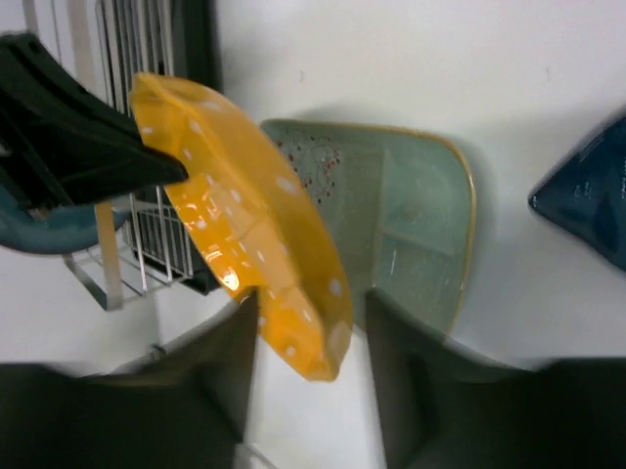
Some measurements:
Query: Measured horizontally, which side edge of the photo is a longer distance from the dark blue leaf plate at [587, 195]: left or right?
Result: left
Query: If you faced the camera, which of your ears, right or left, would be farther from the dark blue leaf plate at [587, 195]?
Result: right
